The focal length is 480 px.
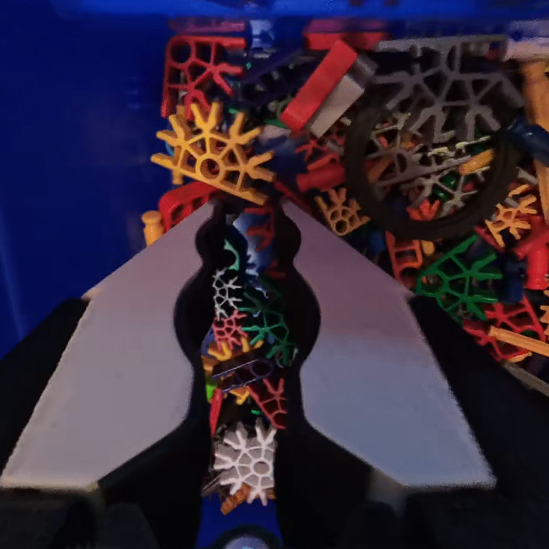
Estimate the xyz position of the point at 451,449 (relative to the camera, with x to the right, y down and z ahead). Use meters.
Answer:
(0.025, 0.024, 0.069)

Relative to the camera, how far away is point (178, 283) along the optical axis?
9.8 cm

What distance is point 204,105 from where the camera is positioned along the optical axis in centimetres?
13.6

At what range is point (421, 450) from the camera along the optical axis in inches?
2.71

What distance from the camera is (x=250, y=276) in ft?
0.51

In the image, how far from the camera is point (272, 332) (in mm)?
164

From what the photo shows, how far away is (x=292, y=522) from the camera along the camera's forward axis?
19.6 cm

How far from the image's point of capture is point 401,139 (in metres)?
0.13

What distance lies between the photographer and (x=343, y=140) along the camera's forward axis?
12.9 cm

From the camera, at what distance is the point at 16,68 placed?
0.293 feet
